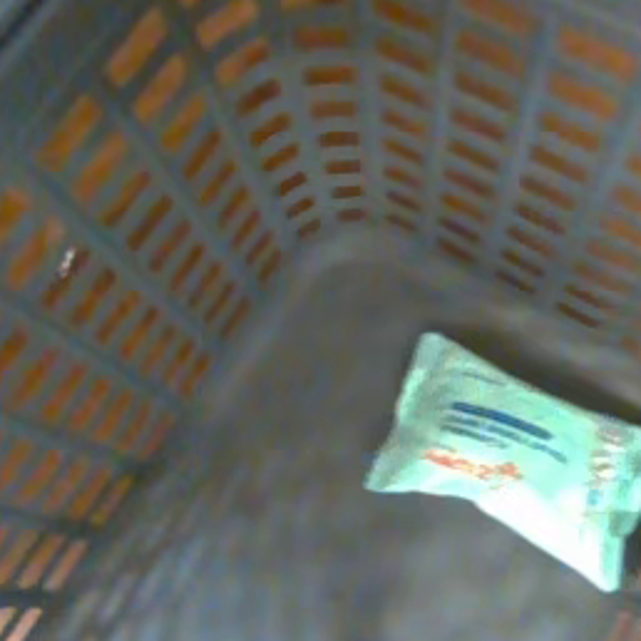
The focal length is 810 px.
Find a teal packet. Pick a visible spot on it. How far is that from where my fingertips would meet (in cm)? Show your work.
Where the fingertips would meet: at (355, 549), depth ≈ 9.5 cm
Teal packet: at (495, 445), depth ≈ 39.6 cm
Ahead = object depth - fingertip depth = 39.6 - 9.5 = 30.1 cm
Right of the fingertips ≈ 6.6 cm
Down from the fingertips ≈ 5.6 cm
Distance = √(ahead² + right² + down²) = √(30.1² + 6.6² + 5.6²) = 31.3 cm
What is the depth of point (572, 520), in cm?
38.0
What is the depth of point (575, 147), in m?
0.298
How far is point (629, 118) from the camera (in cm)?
26.7
